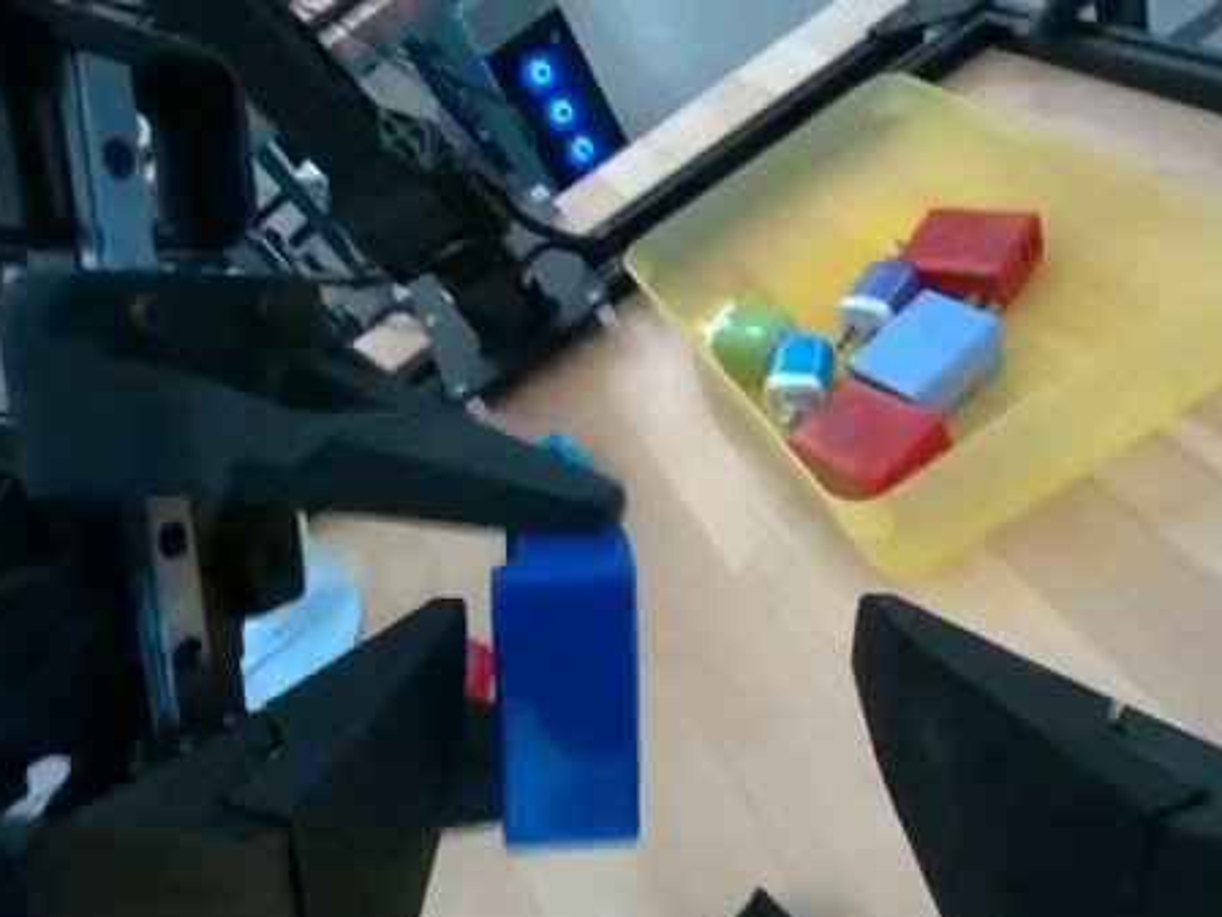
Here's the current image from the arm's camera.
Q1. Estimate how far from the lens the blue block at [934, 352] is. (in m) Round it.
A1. 0.40

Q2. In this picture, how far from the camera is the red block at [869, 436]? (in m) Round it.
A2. 0.39

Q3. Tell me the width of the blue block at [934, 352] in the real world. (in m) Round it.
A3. 0.06

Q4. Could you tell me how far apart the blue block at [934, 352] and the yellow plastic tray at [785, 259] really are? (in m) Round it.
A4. 0.16

